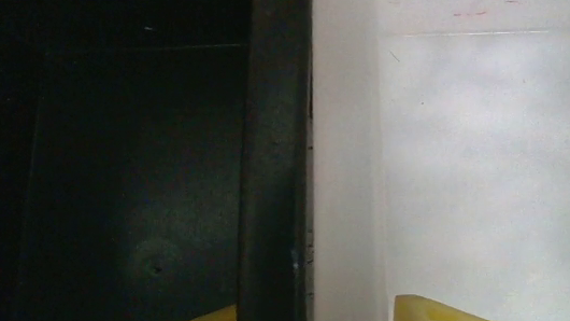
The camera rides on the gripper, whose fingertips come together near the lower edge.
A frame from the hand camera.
In gripper coordinates, the offset from the fingertips to the black bin seen at [116, 176] is 7.4 cm to the left, 0.5 cm up and 6.0 cm forward.
The arm's lateral step to align the jaws with the white bin seen at [514, 176] is 5.9 cm to the right.
The white bin seen at [514, 176] lies ahead of the gripper tips, along the gripper axis, by 5.0 cm.
Measured in the wrist cam image, the white bin seen at [514, 176]'s vertical distance from the end effector's aim line is 1.0 cm up.
